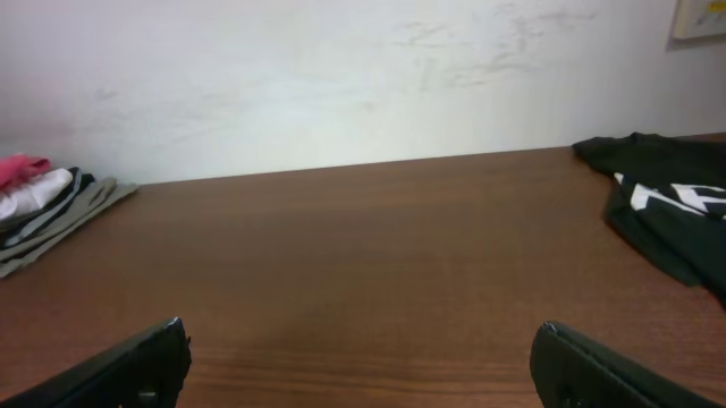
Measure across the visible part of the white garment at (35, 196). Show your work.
Physical span ≈ 4.4 cm
Edges: (28, 181), (41, 208)
Apparent span = sqrt((41 - 28)^2 + (208 - 181)^2) = 30 px
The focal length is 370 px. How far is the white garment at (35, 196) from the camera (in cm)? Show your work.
Distance = focal length * physical span / apparent span = 370 * 4.4 / 30 = 54.3 cm
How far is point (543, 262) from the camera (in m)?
0.359
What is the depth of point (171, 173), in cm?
70.7
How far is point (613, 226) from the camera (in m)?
0.389
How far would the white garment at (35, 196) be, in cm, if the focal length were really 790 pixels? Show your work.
Distance = focal length * physical span / apparent span = 790 * 4.4 / 30 = 115.9 cm
